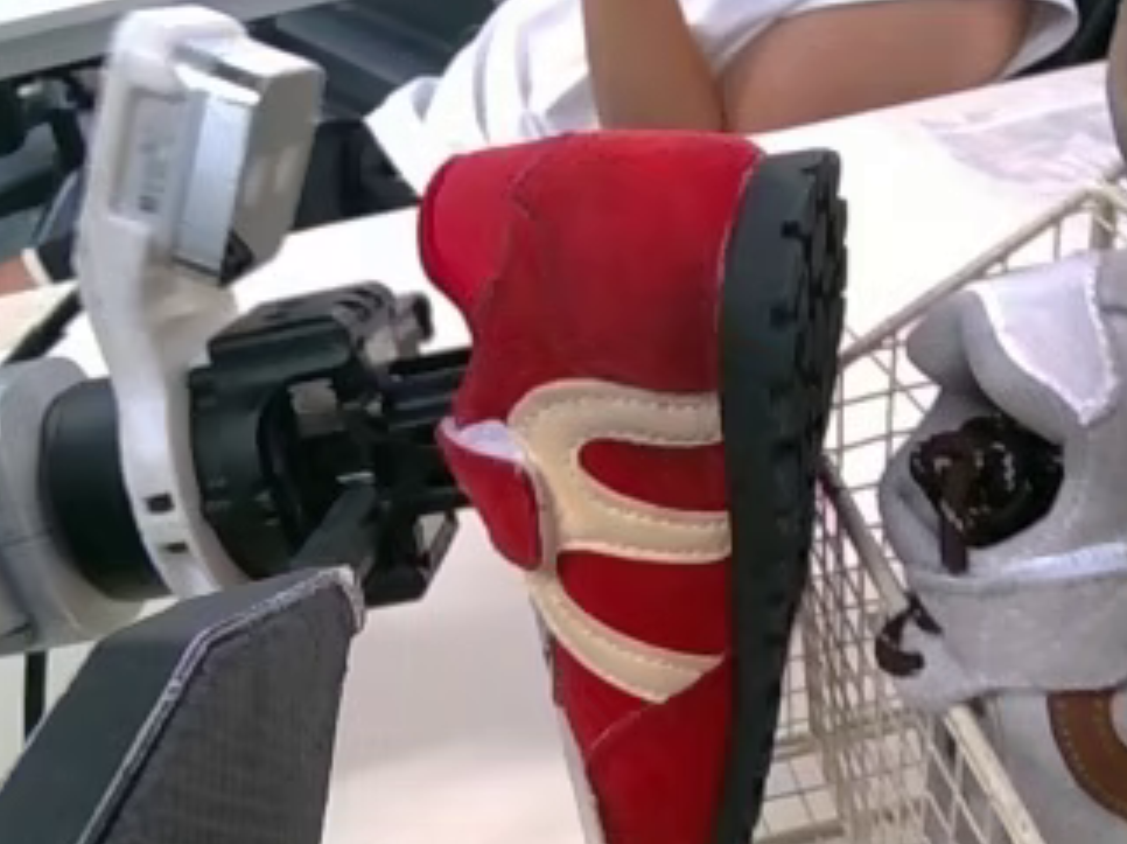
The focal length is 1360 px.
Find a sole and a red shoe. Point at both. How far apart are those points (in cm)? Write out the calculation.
Sole: pixel (782, 309), depth ≈ 20.4 cm
Red shoe: pixel (642, 278), depth ≈ 21.0 cm
Offset in the image plane ≈ 2.2 cm
Depth offset = 21.0 − 20.4 = 0.6 cm
Straight-line distance = √(offset in the image plane² + depth offset²) = √(2.2² + 0.6²) = 2.3 cm
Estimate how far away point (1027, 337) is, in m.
0.21
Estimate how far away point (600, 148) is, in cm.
21.6
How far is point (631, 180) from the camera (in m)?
0.21
